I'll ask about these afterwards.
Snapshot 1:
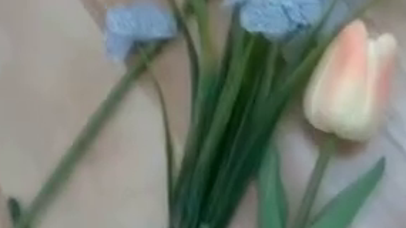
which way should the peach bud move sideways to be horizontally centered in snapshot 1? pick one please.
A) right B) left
B)
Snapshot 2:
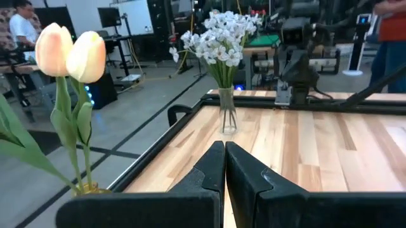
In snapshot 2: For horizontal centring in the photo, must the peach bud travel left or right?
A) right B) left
A)
